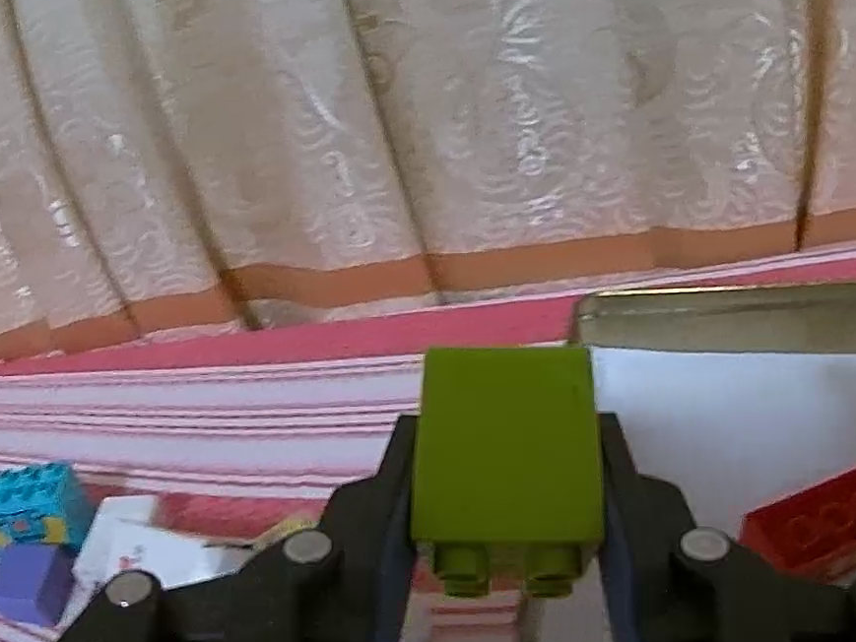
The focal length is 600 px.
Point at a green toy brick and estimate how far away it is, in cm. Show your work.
Location: (509, 493)
Endpoints: (414, 471), (600, 471)
Size in pixels = 600 - 414 = 186 px
True size ≈ 3.1 cm
Depth = focal length × true size / size in pixels = 600 × 3.1 / 186 = 10.0 cm
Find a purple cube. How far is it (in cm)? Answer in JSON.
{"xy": [32, 578], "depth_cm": 18.7}
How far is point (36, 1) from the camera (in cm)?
27.5
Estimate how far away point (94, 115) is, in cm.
32.0
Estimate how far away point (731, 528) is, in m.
0.21
